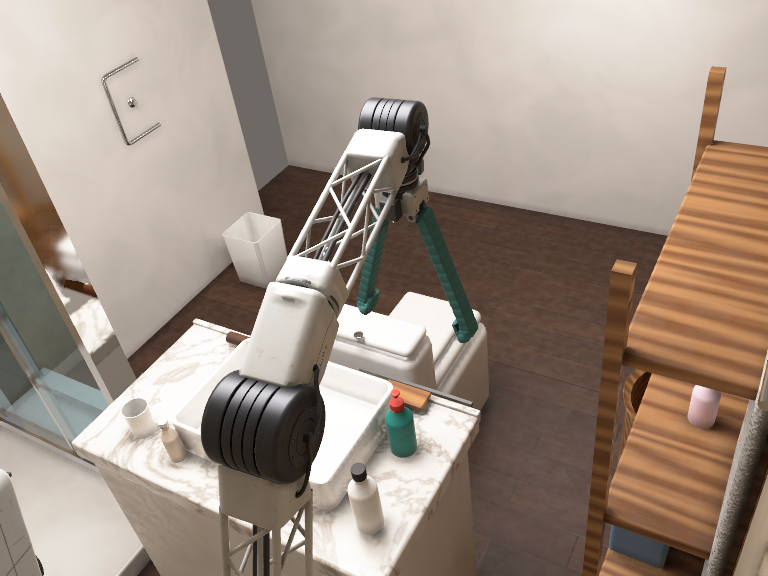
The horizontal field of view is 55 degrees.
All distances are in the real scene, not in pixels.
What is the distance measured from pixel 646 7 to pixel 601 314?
131.3cm

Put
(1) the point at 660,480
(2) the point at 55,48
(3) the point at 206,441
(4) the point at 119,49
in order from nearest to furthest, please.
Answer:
(3) the point at 206,441 < (1) the point at 660,480 < (2) the point at 55,48 < (4) the point at 119,49

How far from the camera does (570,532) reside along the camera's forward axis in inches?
96.96

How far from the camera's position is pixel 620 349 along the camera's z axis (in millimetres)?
1170

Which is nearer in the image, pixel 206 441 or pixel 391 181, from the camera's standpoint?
pixel 206 441

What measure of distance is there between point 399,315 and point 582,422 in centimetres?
84.2

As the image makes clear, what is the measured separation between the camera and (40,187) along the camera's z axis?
6.044 feet

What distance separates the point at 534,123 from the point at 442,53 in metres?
0.58

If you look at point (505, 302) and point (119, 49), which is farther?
point (505, 302)

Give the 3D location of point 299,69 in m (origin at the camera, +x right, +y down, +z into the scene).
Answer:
(-0.482, -1.247, 4.172)

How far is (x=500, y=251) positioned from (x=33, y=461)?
231.2 centimetres

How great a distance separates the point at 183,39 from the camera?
326.2cm

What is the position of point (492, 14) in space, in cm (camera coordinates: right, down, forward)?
(50.5, -127.3, 340.3)

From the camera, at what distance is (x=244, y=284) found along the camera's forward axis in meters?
3.76

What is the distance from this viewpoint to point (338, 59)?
3995mm

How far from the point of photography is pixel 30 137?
272.0 centimetres

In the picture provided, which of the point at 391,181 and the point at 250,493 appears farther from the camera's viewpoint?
the point at 391,181

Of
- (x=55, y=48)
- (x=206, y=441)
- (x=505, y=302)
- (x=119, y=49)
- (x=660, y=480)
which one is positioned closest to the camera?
(x=206, y=441)

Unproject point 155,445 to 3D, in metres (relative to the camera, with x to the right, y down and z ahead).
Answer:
(-0.601, 0.414, 1.923)

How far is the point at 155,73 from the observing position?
316.7 centimetres

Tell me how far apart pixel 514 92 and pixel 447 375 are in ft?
5.60

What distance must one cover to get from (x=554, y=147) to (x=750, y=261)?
2440mm

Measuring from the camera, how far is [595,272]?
3499 mm
